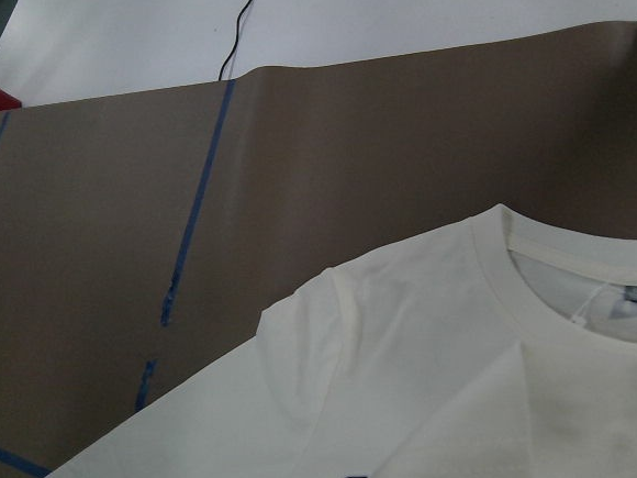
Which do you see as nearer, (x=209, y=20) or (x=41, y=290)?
(x=41, y=290)

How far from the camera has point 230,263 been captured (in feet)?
1.434

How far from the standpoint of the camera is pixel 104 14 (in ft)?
2.942

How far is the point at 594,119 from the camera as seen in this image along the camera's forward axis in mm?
336

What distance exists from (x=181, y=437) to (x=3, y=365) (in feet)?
0.838

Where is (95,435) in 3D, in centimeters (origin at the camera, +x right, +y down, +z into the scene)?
(-19.0, 16.8, 43.8)

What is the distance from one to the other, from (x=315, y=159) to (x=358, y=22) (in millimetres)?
272

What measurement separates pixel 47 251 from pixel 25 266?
1.37 inches

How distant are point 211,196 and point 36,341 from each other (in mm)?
236

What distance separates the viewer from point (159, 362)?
0.434 meters

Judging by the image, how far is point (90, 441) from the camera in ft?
1.437

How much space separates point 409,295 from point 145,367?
0.784 ft

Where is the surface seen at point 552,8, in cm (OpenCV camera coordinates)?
(23.4, -23.1, 50.0)

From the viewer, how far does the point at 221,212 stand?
0.463 meters

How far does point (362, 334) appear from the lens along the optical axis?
357 millimetres

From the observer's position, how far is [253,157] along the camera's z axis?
1.536ft

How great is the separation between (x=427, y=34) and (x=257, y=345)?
1.277 feet

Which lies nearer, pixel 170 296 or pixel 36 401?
pixel 170 296

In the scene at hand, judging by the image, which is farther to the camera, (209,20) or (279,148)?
(209,20)

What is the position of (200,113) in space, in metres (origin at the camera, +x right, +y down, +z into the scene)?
(-0.122, -0.129, 0.525)

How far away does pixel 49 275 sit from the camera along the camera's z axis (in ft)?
1.787

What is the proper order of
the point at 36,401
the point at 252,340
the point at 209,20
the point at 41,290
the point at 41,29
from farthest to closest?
the point at 41,29
the point at 209,20
the point at 41,290
the point at 36,401
the point at 252,340

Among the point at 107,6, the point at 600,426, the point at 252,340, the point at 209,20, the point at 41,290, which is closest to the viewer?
the point at 600,426
